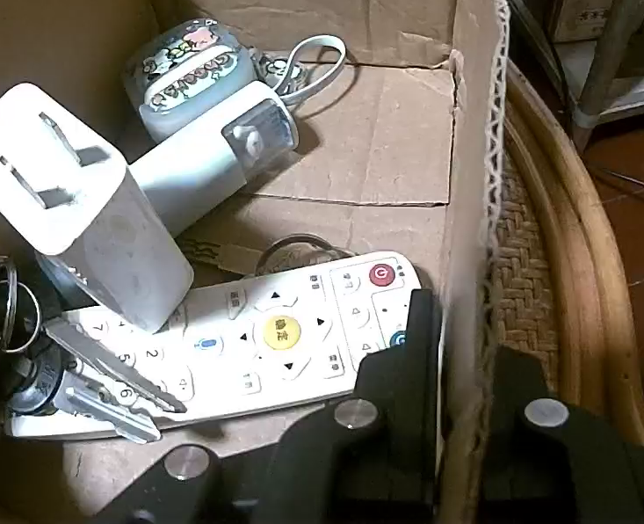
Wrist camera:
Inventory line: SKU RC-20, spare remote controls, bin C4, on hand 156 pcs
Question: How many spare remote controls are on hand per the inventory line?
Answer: 156 pcs

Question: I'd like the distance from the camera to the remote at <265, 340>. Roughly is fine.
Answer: 164 mm

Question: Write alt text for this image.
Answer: Wrist-camera view into a cardboard box holding a white remote, a plug adapter, keys and a small decorated case.

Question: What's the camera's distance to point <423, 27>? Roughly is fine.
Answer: 213 mm

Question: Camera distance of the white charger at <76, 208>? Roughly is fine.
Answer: 114 mm

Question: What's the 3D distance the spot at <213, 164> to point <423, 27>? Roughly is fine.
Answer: 107 mm

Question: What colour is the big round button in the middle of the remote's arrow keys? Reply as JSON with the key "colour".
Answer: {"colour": "yellow"}

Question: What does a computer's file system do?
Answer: It organizes how files are stored, named and retrieved on a storage device.

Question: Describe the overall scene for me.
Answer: The camera looks down into an open cardboard box holding small household items, including a remote, a plug-in charger, some keys and a case with cartoon decorations. Black gripper parts cover the lower edge of the view. Outside the box on the right there's woven material with a curved wooden or cane frame.

